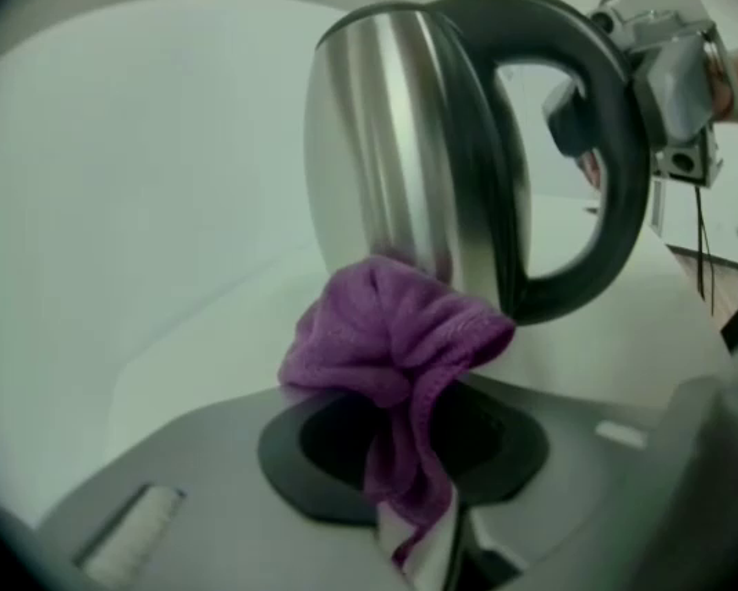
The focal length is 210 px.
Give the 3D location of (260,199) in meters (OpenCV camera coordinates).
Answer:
(-0.204, -0.171, 0.338)

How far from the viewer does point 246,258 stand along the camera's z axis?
37.6 cm

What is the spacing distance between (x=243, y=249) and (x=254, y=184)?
122 mm

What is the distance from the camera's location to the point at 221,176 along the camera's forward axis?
0.903 ft

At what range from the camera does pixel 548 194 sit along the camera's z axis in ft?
3.037

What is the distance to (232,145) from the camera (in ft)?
0.847

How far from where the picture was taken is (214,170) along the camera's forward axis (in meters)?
0.264

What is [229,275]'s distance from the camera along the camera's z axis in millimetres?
371

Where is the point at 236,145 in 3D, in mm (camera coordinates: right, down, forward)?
(-224, -236, 261)

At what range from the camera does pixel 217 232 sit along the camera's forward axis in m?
0.317

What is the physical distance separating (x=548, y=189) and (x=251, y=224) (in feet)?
5.037

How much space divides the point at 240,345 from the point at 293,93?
0.419 metres

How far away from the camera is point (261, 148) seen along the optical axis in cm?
28.7

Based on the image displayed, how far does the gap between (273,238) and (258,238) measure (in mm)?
31

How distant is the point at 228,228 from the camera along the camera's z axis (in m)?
0.326

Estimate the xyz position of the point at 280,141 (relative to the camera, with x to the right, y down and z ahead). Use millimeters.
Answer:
(-163, -266, 298)
